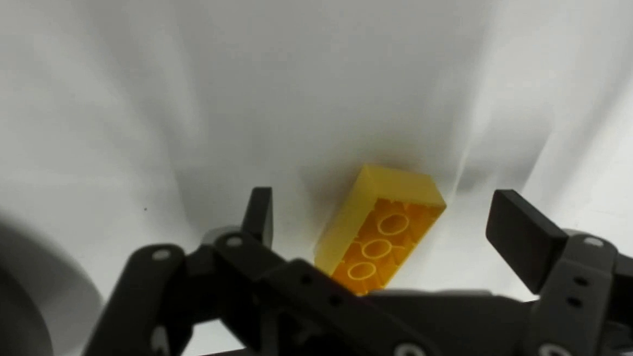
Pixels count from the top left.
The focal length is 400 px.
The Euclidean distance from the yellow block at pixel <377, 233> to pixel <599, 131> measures 10.4 cm.
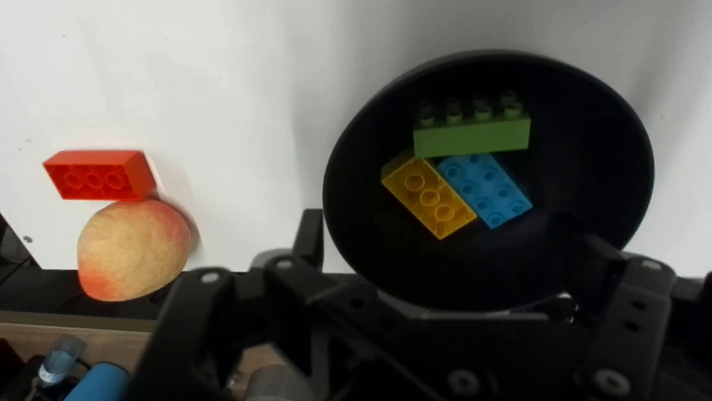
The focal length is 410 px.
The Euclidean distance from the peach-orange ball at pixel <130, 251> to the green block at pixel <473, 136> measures 23.6 cm.
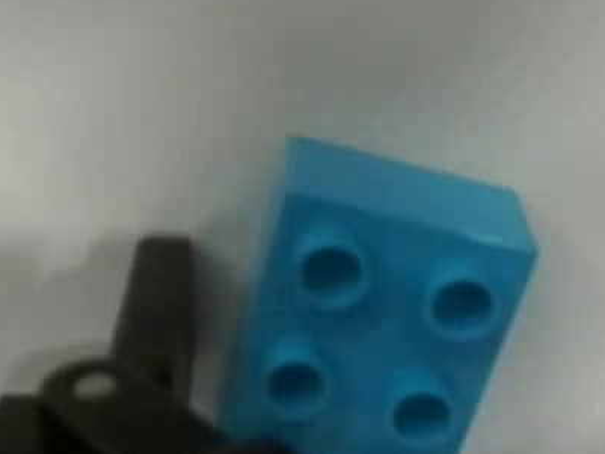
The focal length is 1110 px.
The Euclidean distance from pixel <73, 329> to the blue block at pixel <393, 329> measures 5.2 cm.
